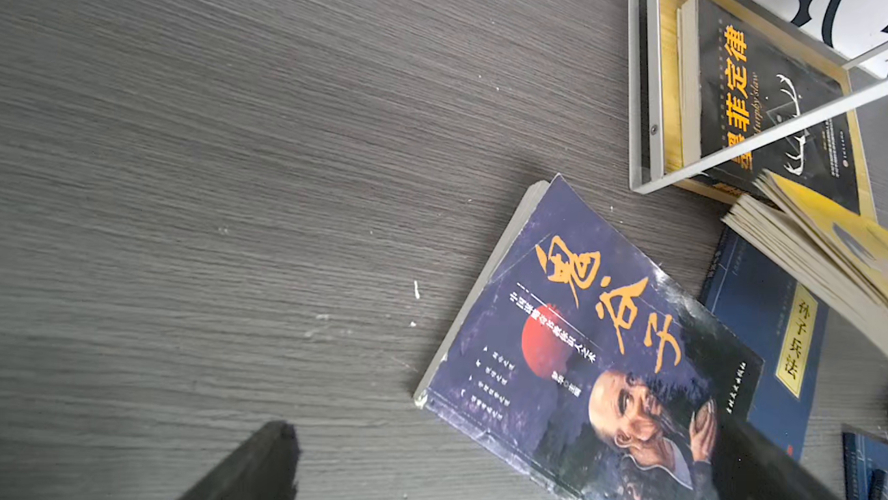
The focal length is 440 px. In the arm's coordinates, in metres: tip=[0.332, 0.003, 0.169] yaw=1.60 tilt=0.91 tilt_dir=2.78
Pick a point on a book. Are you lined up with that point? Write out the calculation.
Book: pixel (584, 372)
Going straight down, the gripper lands at: (367, 405)
Error right in the image: about 0.127 m
Error up in the image: about 0.015 m
Image right, in the arm's axes = (cos(yaw), sin(yaw)) = (cos(1.60), sin(1.60)) = (-0.029, 1.000)
Image up, in the arm's axes = (-sin(yaw), cos(yaw)) = (-1.000, -0.029)
Move = error right * image right + error up * image up = 0.127 * (-0.029, 1.000) + 0.015 * (-1.000, -0.029) = (-0.019, 0.127) m
New position = tip + move = (0.332, 0.003) + (-0.019, 0.127) = (0.313, 0.130) m
Distance to move = sqrt((-0.019)^2 + 0.127^2) = 0.128 m
Lined up (within 0.02 m)? 0.128 >= 0.02, so no
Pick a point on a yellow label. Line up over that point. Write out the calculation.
Yellow label: pixel (792, 361)
Going straight down, the gripper lands at: (367, 405)
Error right in the image: about 0.348 m
Error up in the image: about 0.022 m
Image right, in the arm's axes = (cos(yaw), sin(yaw)) = (cos(1.60), sin(1.60)) = (-0.029, 1.000)
Image up, in the arm's axes = (-sin(yaw), cos(yaw)) = (-1.000, -0.029)
Move = error right * image right + error up * image up = 0.348 * (-0.029, 1.000) + 0.022 * (-1.000, -0.029) = (-0.032, 0.347) m
New position = tip + move = (0.332, 0.003) + (-0.032, 0.347) = (0.300, 0.350) m
Distance to move = sqrt((-0.032)^2 + 0.347^2) = 0.348 m
Already lined up (within 0.02 m)? 0.348 >= 0.02, so no
